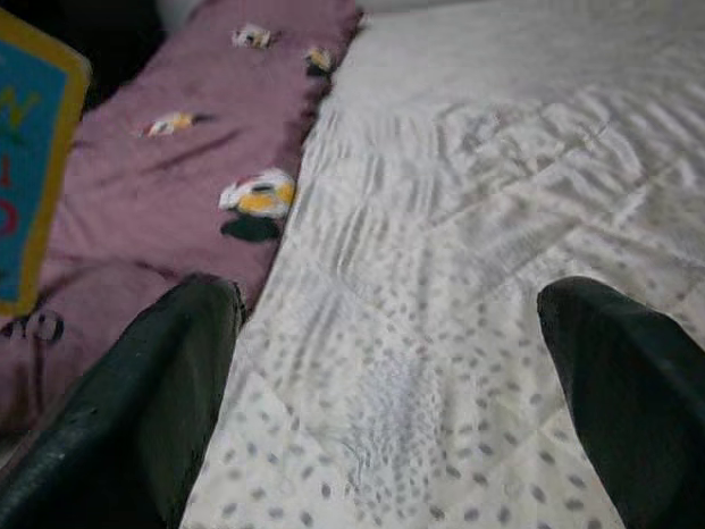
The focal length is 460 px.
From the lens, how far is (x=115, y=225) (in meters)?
0.501

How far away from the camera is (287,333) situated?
1.173 feet

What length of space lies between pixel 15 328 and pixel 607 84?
0.736m

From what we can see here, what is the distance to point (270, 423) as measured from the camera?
292 millimetres

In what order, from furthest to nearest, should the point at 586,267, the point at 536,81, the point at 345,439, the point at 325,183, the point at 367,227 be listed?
the point at 536,81, the point at 325,183, the point at 367,227, the point at 586,267, the point at 345,439

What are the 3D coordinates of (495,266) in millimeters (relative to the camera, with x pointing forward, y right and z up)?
(382, 119, -2)

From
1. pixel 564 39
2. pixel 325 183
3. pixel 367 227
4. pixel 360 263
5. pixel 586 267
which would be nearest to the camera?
pixel 586 267

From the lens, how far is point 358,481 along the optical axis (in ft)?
0.845

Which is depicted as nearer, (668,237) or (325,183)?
(668,237)

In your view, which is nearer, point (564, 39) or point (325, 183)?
point (325, 183)

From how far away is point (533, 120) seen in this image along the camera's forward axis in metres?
0.589

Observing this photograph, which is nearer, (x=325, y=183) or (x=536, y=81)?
(x=325, y=183)

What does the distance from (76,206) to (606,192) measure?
58.2 cm

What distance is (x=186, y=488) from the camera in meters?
0.075

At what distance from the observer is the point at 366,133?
0.646 meters

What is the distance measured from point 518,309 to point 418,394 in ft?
0.341

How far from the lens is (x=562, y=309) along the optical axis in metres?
0.092

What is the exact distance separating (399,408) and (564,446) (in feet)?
0.314

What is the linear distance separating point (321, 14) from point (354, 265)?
0.907 meters

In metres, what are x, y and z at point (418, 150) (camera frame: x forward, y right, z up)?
(0.577, 0.083, 0.142)

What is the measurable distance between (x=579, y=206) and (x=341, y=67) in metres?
0.642

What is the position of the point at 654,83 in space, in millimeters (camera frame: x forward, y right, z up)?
(621, 410, 246)

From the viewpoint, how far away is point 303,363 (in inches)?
12.94
